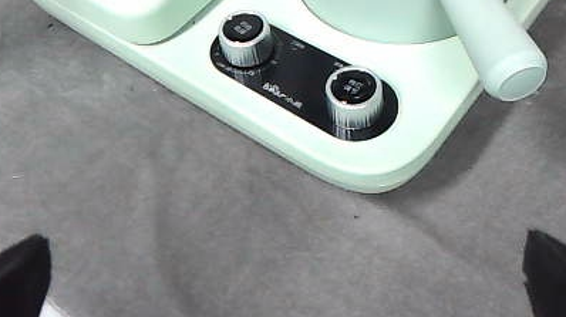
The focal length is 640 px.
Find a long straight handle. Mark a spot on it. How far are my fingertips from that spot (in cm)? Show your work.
Where the fingertips would meet: pixel (291, 254), depth: about 12.3 cm
Long straight handle: pixel (509, 63), depth: about 30.9 cm
Ahead = object depth - fingertip depth = 30.9 - 12.3 = 18.6 cm
Right of the fingertips: about 10.7 cm
Down from the fingertips: about -4.7 cm
Total distance = sqrt(ahead^2 + right^2 + down^2) = sqrt(18.6^2 + 10.7^2 + (-4.7)^2) = 22.0 cm
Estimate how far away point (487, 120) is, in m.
0.43
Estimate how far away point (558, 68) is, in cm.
45.2
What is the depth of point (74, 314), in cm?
38.3
